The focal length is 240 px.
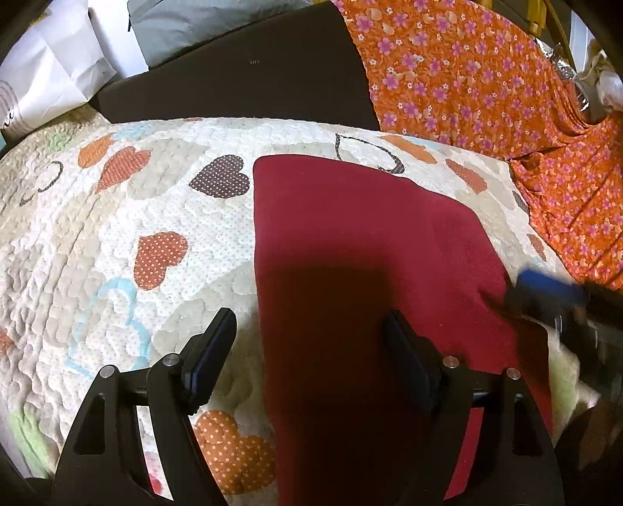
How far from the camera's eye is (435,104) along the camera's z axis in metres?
0.366

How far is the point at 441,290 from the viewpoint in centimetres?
12.4

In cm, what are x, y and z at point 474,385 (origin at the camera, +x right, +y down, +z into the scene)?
(5.8, 4.6, 6.0)

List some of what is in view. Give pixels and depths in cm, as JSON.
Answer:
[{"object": "dark cushion", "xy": [241, 78], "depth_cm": 33.1}, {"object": "dark red garment", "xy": [351, 241], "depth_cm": 12.9}, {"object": "heart-patterned quilt", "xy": [117, 218], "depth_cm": 19.3}]

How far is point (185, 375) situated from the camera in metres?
0.066

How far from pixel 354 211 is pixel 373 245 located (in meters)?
0.026

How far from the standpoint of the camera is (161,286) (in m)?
0.165

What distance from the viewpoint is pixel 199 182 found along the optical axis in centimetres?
23.6

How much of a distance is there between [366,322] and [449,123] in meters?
0.506

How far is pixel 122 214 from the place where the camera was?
197 millimetres

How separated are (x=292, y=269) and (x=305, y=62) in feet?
1.287

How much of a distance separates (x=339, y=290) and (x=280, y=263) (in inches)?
1.26

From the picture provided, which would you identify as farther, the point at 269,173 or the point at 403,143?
the point at 403,143

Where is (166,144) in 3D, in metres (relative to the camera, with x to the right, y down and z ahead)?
(-0.200, -0.156, 0.270)

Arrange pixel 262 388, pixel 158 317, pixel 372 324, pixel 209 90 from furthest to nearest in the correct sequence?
pixel 209 90 > pixel 158 317 > pixel 262 388 > pixel 372 324

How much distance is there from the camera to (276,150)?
28.3 centimetres

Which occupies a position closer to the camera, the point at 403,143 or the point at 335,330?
the point at 335,330

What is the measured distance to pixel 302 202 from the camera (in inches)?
5.61
